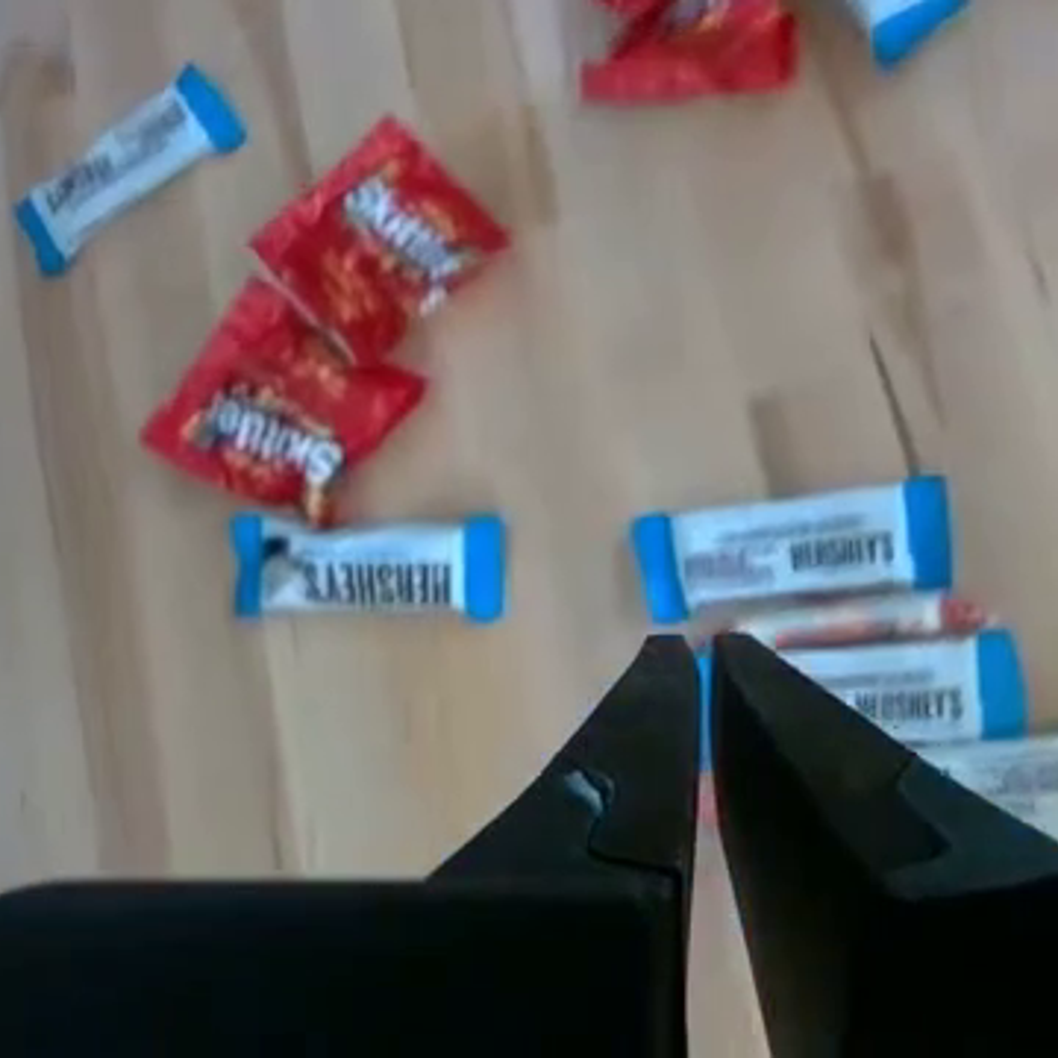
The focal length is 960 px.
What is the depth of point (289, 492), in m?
0.322
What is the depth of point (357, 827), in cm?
31.0
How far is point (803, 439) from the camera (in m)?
0.306
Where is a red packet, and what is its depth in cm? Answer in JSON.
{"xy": [383, 239], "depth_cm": 33.2}
